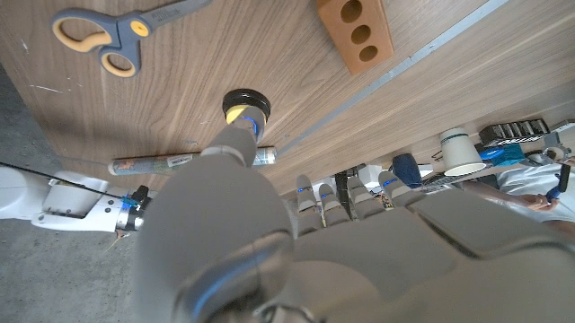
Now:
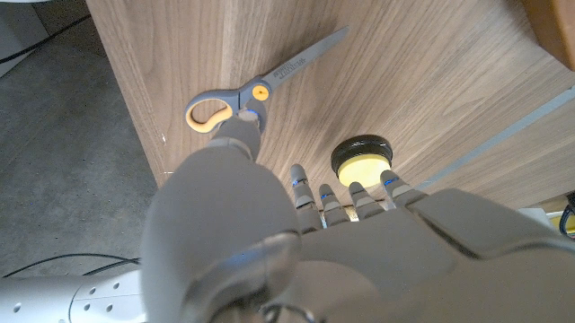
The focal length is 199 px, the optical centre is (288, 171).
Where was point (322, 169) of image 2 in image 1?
[217, 111]
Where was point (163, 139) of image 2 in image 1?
[25, 46]
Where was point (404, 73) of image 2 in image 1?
[268, 46]
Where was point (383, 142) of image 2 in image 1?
[262, 98]
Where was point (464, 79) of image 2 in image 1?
[309, 62]
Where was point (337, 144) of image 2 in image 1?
[226, 92]
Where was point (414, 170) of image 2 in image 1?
[291, 125]
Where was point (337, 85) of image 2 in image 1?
[216, 41]
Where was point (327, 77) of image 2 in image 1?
[206, 31]
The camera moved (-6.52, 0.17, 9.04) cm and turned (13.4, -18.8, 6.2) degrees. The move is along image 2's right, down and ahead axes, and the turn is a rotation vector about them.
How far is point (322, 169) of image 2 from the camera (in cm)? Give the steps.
In image 1: (217, 111)
Lens distortion: small
With the camera's turn undone = (217, 111) rotated by (-13.4, 18.8, -6.2) degrees = (284, 165)
Disparity in x = 284 - 322 = -38 px
Pixels from centre = 284 - 288 = -4 px
Depth = (focal length * move right - pixels from centre * move ahead) / disparity = (199 * (-6.52) - (-4) * 9.04) / (-38) = (-1297.48 - (-36.16)) / (-38) = -1261.32 / (-38) = 33.2 cm
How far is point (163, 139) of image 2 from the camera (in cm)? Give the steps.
In image 1: (25, 46)
Lens distortion: small, but non-square pixels can throw off triangulation
Estimated depth ~ 28.6 cm
